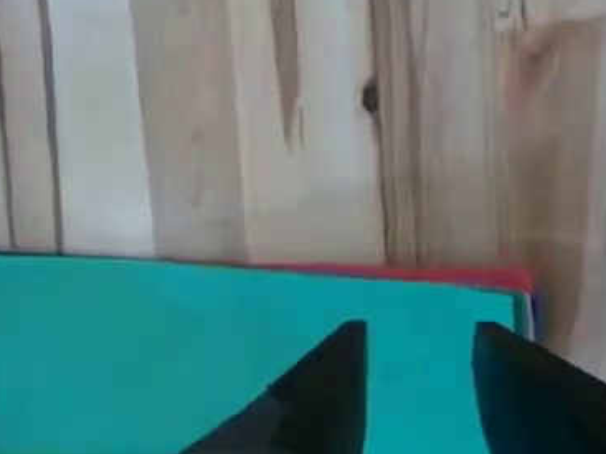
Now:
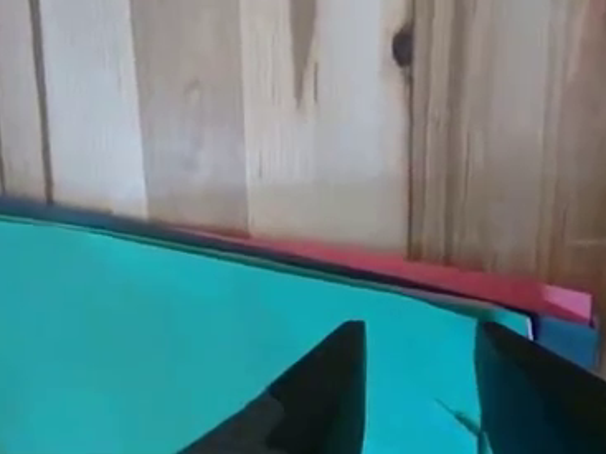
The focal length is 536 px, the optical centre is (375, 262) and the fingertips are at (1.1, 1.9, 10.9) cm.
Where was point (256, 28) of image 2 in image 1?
[250, 90]
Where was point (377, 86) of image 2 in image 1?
[351, 127]
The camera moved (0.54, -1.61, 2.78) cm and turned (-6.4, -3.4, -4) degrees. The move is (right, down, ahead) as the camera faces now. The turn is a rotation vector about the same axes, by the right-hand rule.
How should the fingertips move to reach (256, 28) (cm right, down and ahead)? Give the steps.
Match in image 1: (250, 90)
Lens distortion: small
Corrected for the turn = (250, 90) rotated by (6.4, 3.4, 4) degrees = (293, 16)
Parallax in x = 293 - 256 = 37 px
Pixels from centre = 293 - 375 = -82 px
Depth = (focal length * move right - pixels from centre * move ahead) / parallax = (536 * 0.54 - (-82) * 2.78) / 37 = (289.44 - (-227.96)) / 37 = 517.4 / 37 = 14.0 cm
Right of the camera = (x - centre x) * depth / focal length = (256 - 375) * 14.0 / 536 = -3.1 cm
Down from the camera = (y - centre y) * depth / focal length = (28 - 262) * 14.0 / 536 = -6.1 cm
From the fingertips = (right, down, depth) - fingertips = (-3.1, -6.1, 14.0) - (1.1, 1.9, 10.9) = (-4.2, -8.0, 3.1) cm
Would closing now pinch that exact spot? no
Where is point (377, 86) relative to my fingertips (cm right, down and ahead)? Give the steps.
Match in image 1: (351, 127)
Lens distortion: small
Corrected for the turn = (351, 127) rotated by (6.4, 3.4, 4) degrees = (394, 61)
Parallax in y = 61 - 86 = -25 px
Pixels from centre = 61 - 262 = -201 px
Depth = (focal length * move down - pixels from centre * move ahead) / parallax = (536 * (-1.61) - (-201) * 2.78) / (-25) = (-862.96 - (-558.78)) / (-25) = -304.18 / (-25) = 12.2 cm
Right of the camera = (x - centre x) * depth / focal length = (377 - 375) * 12.2 / 536 = 0.0 cm
Down from the camera = (y - centre y) * depth / focal length = (86 - 262) * 12.2 / 536 = -4.0 cm
From the fingertips = (right, down, depth) - fingertips = (0.0, -4.0, 12.2) - (1.1, 1.9, 10.9) = (-1.1, -5.9, 1.3) cm
Would closing now pinch that exact spot? no
